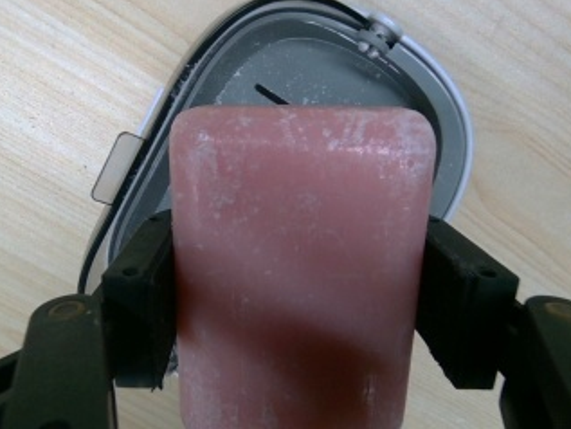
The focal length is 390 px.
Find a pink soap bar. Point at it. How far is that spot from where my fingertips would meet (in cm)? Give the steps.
Where the fingertips would meet: pixel (287, 235), depth ≈ 11.2 cm
Pink soap bar: pixel (303, 181), depth ≈ 7.1 cm
Forward = object depth - fingertip depth = 7.1 - 11.2 = -4.1 cm
Right of the fingertips ≈ 0.0 cm
Down from the fingertips ≈ -1.2 cm
Total distance = sqrt(forward^2 + right^2 + down^2) = sqrt((-4.1)^2 + 0.0^2 + (-1.2)^2) = 4.3 cm
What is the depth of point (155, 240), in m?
0.08
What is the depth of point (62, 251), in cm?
18.1
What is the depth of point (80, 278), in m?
0.18
